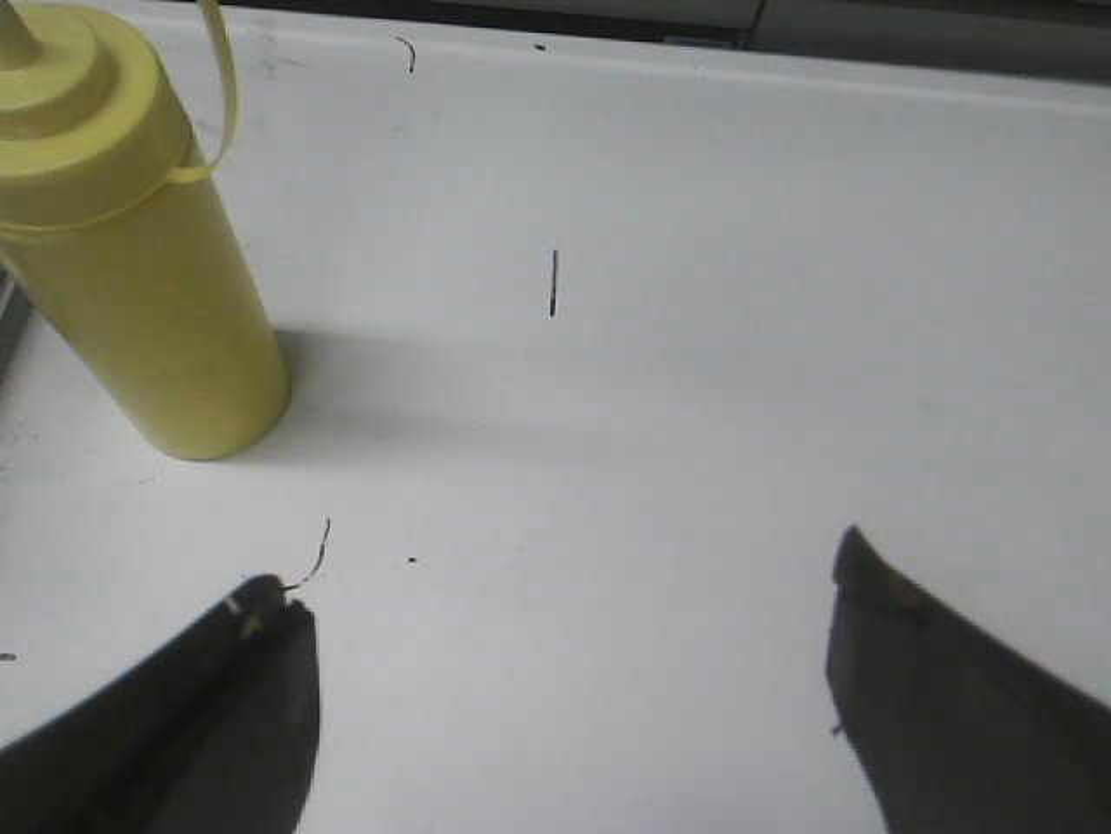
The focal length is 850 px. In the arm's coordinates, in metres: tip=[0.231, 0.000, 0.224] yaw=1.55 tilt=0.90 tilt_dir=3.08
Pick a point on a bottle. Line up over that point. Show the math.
Bottle: at (122, 247)
Spot straight below the gripper: (541, 800)
Offset right in the image ≈ -0.115 m
Offset up in the image ≈ 0.121 m
Image right, in the arm's axes = (cos(yaw), sin(yaw)) = (cos(1.55), sin(1.55)) = (0.021, 1.000)
Image up, in the arm's axes = (-sin(yaw), cos(yaw)) = (-1.000, 0.021)
Move = offset right * image right + offset up * image up = -0.115 * (0.021, 1.000) + 0.121 * (-1.000, 0.021) = (-0.123, -0.112) m
New position = tip + move = (0.231, 0.000) + (-0.123, -0.112) = (0.108, -0.112) m
Length of the move = sqrt((-0.123)^2 + (-0.112)^2) = 0.166 m
Lined up before the move (within 0.02 m)? 0.166 >= 0.02, so no
